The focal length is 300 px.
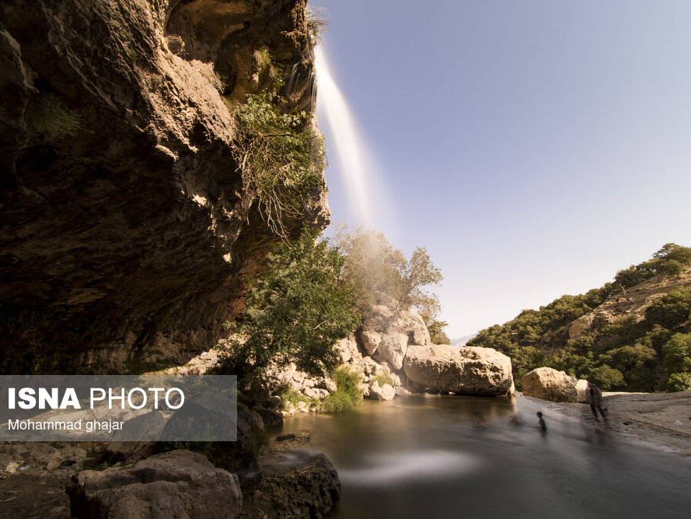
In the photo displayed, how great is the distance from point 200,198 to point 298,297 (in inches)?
217

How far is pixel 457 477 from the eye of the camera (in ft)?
30.0

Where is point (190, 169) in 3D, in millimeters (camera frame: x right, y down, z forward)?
(-3452, -2009, 6824)

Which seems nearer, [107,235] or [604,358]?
[107,235]

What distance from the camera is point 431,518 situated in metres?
6.77

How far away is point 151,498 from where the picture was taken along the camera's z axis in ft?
13.0

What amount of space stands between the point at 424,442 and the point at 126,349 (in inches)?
516

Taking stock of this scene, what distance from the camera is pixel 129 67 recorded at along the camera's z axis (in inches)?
192

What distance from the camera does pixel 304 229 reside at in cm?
1331

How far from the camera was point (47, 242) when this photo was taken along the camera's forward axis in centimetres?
646

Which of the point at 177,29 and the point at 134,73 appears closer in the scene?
the point at 134,73

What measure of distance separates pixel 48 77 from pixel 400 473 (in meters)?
12.2

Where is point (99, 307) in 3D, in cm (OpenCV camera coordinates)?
(-792, 156, 995)

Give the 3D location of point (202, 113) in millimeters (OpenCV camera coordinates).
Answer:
(-3016, -3077, 6474)

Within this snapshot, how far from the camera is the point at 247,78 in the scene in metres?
9.04

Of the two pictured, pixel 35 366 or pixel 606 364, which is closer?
pixel 35 366

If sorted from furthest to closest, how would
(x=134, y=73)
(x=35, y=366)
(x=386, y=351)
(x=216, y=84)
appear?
(x=386, y=351)
(x=35, y=366)
(x=216, y=84)
(x=134, y=73)

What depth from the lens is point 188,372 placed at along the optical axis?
14759 millimetres

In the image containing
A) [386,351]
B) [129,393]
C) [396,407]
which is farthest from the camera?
[386,351]

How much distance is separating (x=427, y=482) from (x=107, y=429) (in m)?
9.43

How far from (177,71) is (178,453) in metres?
7.46

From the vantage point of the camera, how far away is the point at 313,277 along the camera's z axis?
12986 mm

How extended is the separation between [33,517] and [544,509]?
33.4 feet
